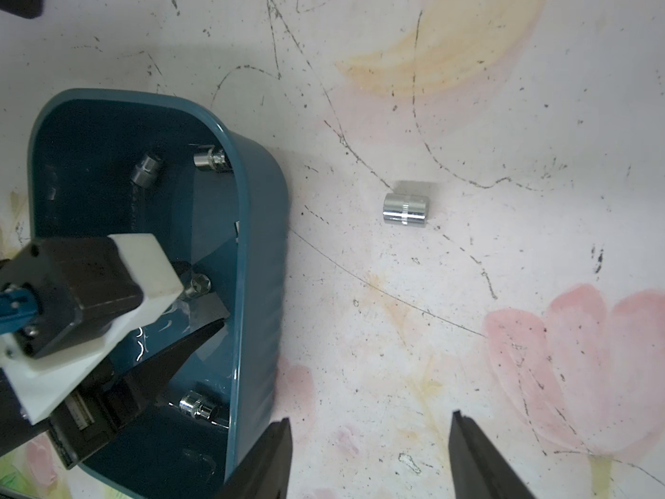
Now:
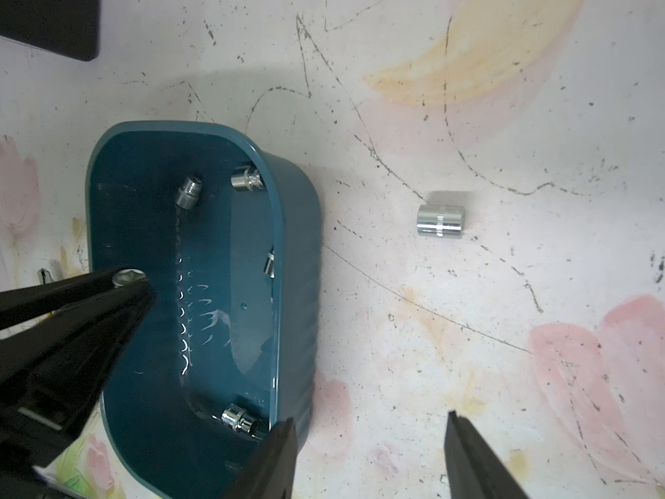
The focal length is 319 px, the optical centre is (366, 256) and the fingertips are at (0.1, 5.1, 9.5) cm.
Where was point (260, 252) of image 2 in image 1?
[222, 235]
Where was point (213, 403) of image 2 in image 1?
[170, 390]
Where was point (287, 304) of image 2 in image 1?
[251, 289]
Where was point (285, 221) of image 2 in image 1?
[252, 205]
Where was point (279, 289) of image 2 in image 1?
[244, 273]
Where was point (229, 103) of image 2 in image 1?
[193, 78]
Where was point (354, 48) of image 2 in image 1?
[326, 32]
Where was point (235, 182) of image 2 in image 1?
[198, 161]
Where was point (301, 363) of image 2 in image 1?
[265, 348]
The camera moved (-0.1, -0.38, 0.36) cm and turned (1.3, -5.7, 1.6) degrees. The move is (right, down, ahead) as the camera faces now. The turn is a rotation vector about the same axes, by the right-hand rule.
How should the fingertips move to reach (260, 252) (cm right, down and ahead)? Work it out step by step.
Match in image 1: (222, 235)
Lens distortion: small
Without the rotation = (222, 235) rotated by (-1.3, 5.7, -1.6) degrees = (258, 246)
Parallax in y = 246 − 252 = -6 px, too small to triangulate
Depth ≈ 25.0 cm
Right of the camera = (x − centre x) × depth ÷ focal length = (260 − 366) × 25.0 ÷ 319 = -8.3 cm
Down from the camera = (y − centre y) × depth ÷ focal length = (252 − 256) × 25.0 ÷ 319 = -0.3 cm
From the fingertips = (right, down, depth) − fingertips = (-8.3, -0.3, 25.0) − (0.1, 5.1, 9.5) = (-8.4, -5.4, 15.5) cm
Would the fingertips close on that exact spot? no
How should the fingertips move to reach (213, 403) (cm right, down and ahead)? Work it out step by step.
Match in image 1: (170, 390)
Lens distortion: small
Without the rotation = (170, 390) rotated by (-1.3, 5.7, -1.6) degrees = (213, 396)
Parallax in y = 396 − 403 = -7 px, too small to triangulate
Depth ≈ 29.0 cm
Right of the camera ≈ -14.0 cm
Down from the camera ≈ 12.4 cm
From the fingertips = (right, down, depth) − fingertips = (-14.0, 12.4, 29.0) − (0.1, 5.1, 9.5) = (-14.1, 7.3, 19.5) cm
Would the fingertips close on that exact spot? no
